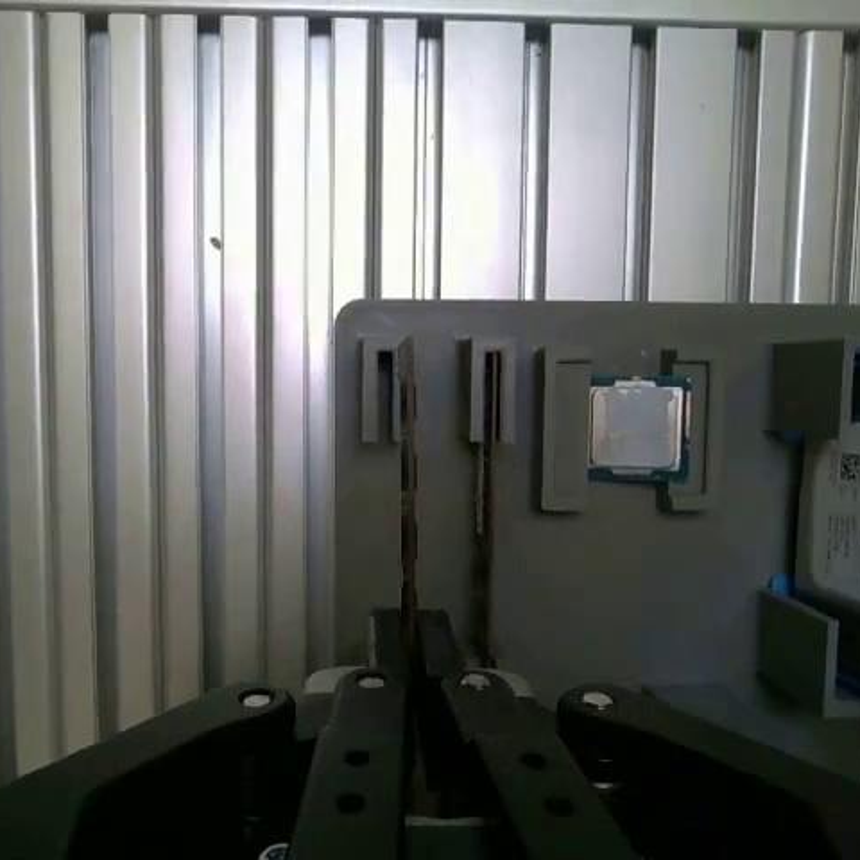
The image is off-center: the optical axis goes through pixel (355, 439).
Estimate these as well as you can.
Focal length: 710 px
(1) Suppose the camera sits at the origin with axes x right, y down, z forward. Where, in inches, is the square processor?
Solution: [3.9, -0.4, 9.7]
